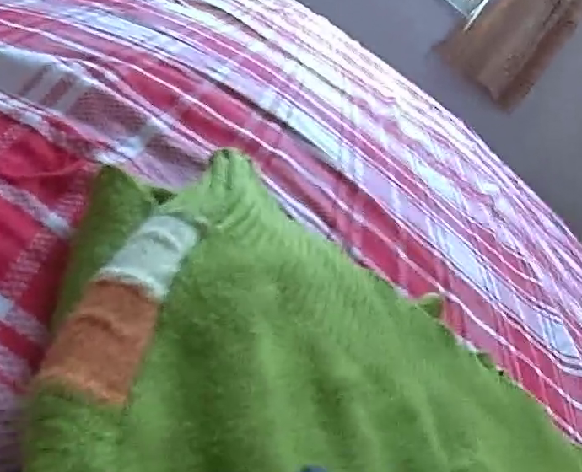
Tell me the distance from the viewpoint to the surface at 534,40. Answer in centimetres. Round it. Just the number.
178
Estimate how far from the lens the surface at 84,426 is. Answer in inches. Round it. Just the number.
4
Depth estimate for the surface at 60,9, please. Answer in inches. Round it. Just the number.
13
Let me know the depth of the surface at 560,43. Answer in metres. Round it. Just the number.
1.80
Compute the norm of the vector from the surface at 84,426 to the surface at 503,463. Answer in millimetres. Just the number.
193
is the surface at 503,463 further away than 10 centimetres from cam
Yes
